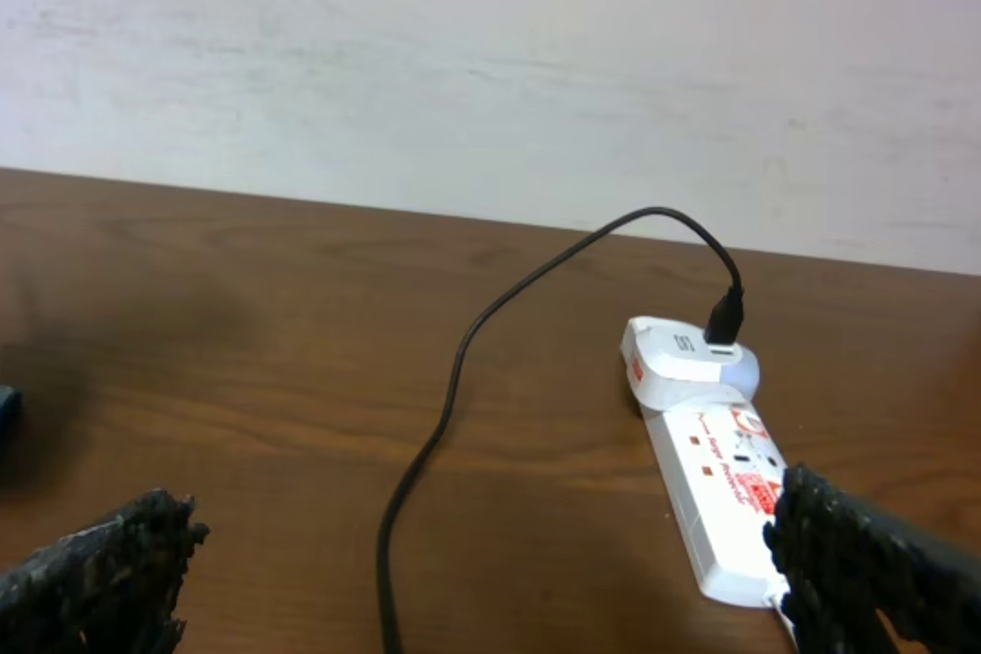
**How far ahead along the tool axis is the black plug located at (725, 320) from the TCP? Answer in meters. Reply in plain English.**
The black plug located at (725, 320) lies ahead of the gripper tips, along the gripper axis, by 0.262 m.

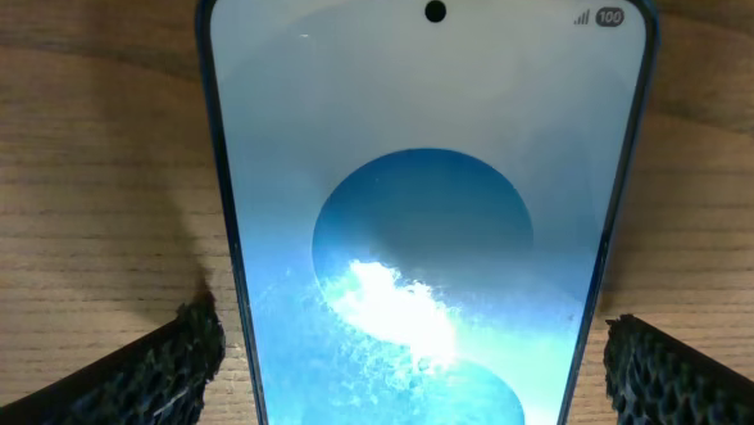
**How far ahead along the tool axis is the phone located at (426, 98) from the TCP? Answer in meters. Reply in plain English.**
The phone located at (426, 98) lies ahead of the gripper tips, along the gripper axis, by 0.006 m.

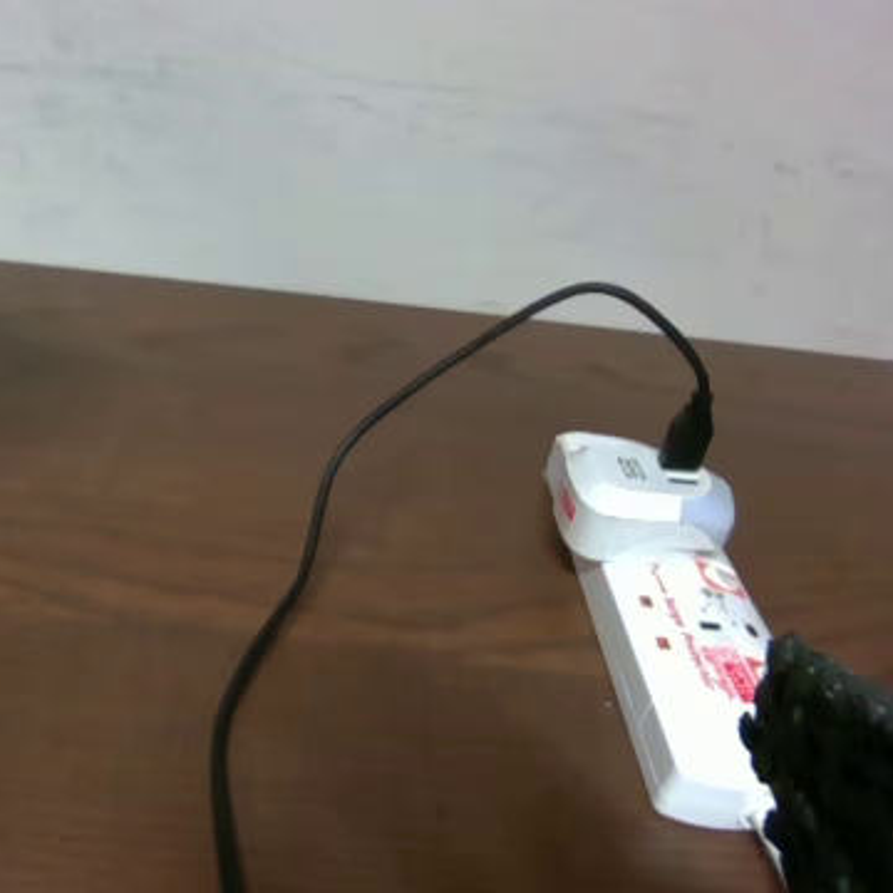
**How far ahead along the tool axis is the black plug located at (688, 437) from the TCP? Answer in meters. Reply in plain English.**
The black plug located at (688, 437) lies ahead of the gripper tips, along the gripper axis, by 0.265 m.

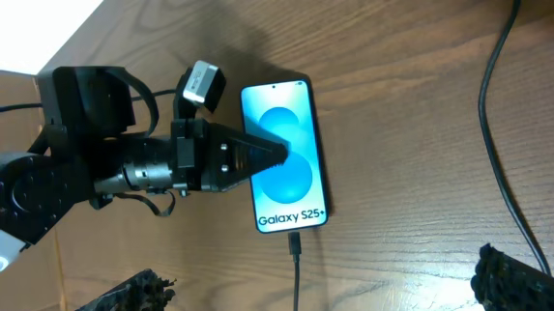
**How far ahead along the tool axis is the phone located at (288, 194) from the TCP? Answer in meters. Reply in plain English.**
The phone located at (288, 194) lies ahead of the gripper tips, along the gripper axis, by 0.224 m.

